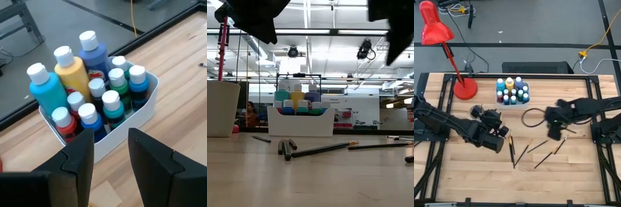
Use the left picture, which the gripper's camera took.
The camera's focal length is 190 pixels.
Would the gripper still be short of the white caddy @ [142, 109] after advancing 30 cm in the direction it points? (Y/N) N
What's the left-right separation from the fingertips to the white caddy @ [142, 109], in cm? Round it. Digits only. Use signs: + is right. 7
